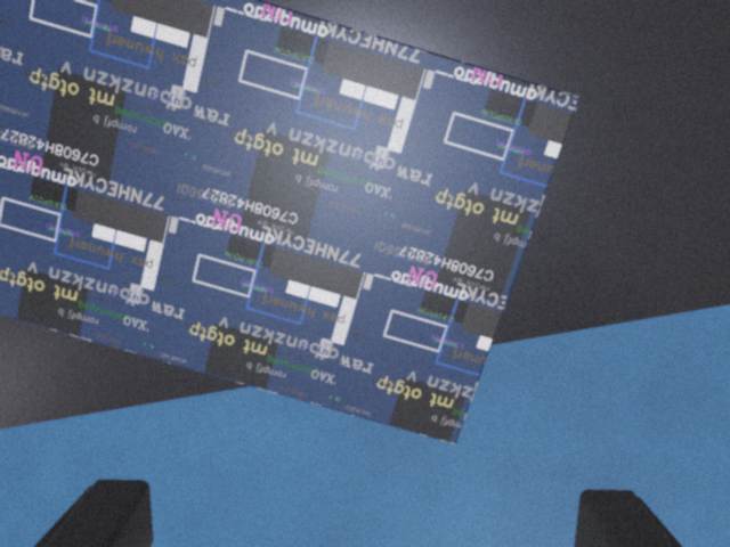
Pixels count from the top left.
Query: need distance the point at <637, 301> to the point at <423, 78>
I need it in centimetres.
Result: 12.0 cm
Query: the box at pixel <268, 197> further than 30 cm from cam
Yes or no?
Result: no
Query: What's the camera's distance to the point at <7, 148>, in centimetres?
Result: 20.6 cm
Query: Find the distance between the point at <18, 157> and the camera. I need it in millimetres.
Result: 206 mm
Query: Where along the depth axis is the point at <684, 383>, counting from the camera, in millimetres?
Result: 243 mm
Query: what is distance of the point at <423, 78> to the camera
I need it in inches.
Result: 7.7 in
